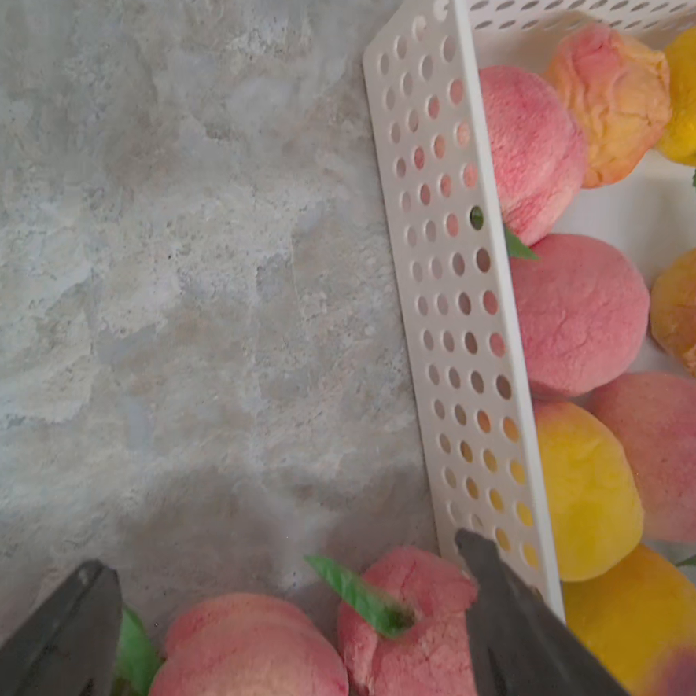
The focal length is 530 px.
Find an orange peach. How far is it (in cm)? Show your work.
Position in the image: (609, 76)
Endpoints: (590, 25), (639, 161)
Apparent size = sqrt((639 - 590)^2 + (161 - 25)^2) = 145 px
Physical size: about 6.5 cm
Depth = focal length * physical size / apparent size = 530 * 6.5 / 145 = 23.8 cm
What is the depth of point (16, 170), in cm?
20.2
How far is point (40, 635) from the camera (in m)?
0.073
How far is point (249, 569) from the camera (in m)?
0.222
